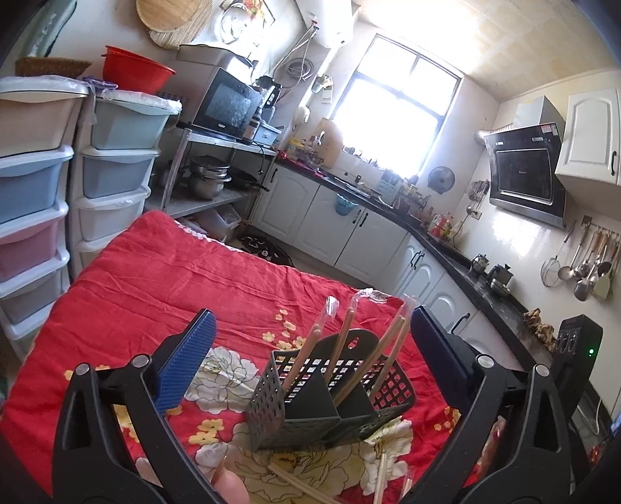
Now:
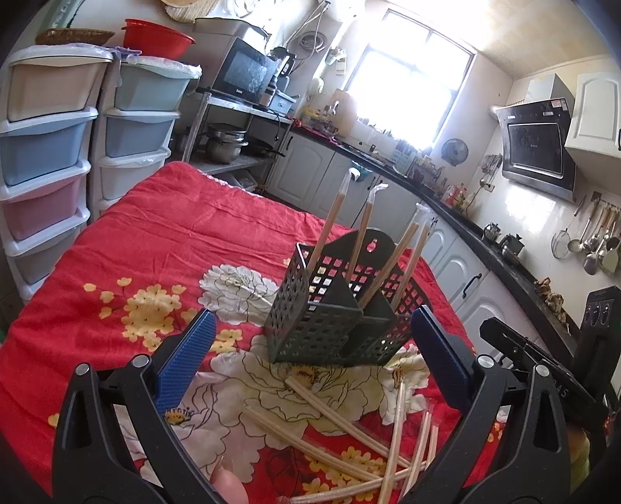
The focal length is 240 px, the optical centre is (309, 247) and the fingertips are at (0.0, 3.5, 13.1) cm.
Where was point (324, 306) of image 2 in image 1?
[301, 420]
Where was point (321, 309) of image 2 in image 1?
[298, 421]
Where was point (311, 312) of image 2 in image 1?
[288, 424]
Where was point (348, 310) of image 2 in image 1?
[326, 419]
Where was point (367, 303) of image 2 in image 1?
[348, 393]
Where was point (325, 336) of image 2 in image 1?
[304, 433]
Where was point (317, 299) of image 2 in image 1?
[293, 394]
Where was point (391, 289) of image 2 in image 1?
[374, 372]
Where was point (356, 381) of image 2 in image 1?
[337, 460]
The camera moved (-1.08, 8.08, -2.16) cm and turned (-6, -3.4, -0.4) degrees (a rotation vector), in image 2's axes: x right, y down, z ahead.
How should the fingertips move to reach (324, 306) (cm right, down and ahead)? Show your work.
In image 1: (301, 420)
Lens distortion: too large to triangulate
Depth ≈ 20.3 cm
Right of the camera = (x − centre x) × depth / focal length = (324 − 309) × 20.3 / 240 = 1.3 cm
Down from the camera = (y − centre y) × depth / focal length = (306 − 247) × 20.3 / 240 = 5.0 cm
Offset = (right, down, depth) − fingertips = (1.3, 5.0, 20.3) − (0.0, 3.5, 13.1) = (1.3, 1.5, 7.2) cm
Between the fingers? no
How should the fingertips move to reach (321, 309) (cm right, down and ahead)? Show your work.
In image 1: (298, 421)
Lens distortion: too large to triangulate
Depth ≈ 20.4 cm
Right of the camera = (x − centre x) × depth / focal length = (321 − 309) × 20.4 / 240 = 1.0 cm
Down from the camera = (y − centre y) × depth / focal length = (309 − 247) × 20.4 / 240 = 5.3 cm
Offset = (right, down, depth) − fingertips = (1.0, 5.3, 20.4) − (0.0, 3.5, 13.1) = (1.0, 1.8, 7.3) cm
Between the fingers? no
